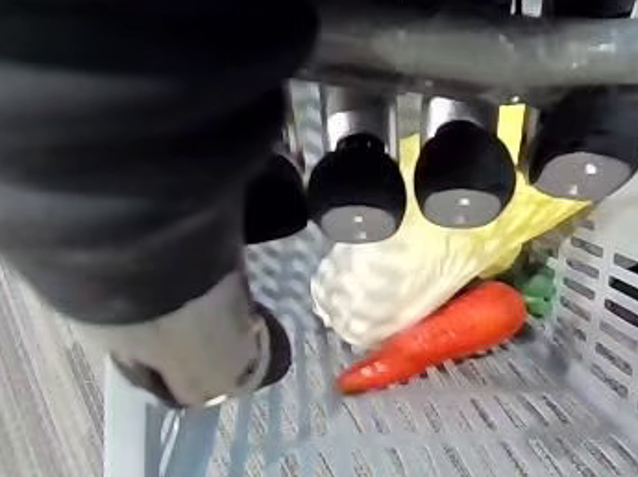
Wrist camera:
the depth at the point at (561, 387)?
Answer:
31.8 cm
I need the actual distance from the point at (261, 354) to the point at (472, 206), not the on-screen one.
Answer:
4.8 cm
What is the distance between the camera and the point at (472, 206)?
Answer:
10.7 cm
What is the distance between the camera and the point at (588, 183)?
Answer:
9.7 cm
am i right that the point at (261, 354) is further from camera than the point at (97, 61)
Return a boolean.
Answer:
True
Camera distance of the point at (69, 117)?
Answer:
5.0 cm
camera to the point at (613, 30) distance pls
Answer:
8.1 cm
How far from the point at (97, 61) is the point at (561, 387)?
Answer:
33.0 cm
